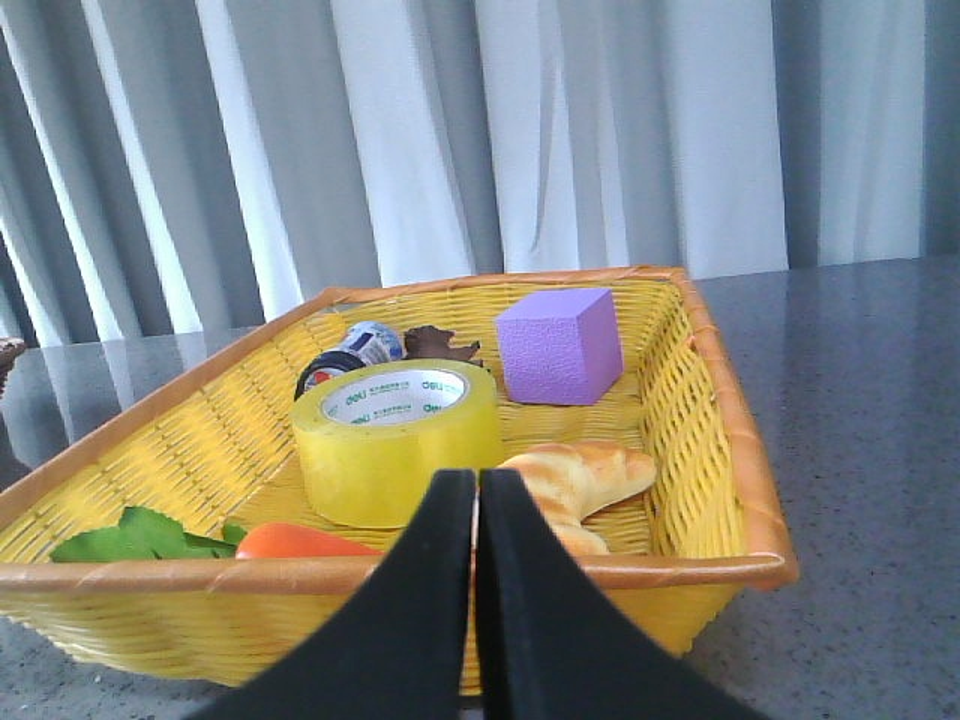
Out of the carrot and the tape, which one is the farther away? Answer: The tape.
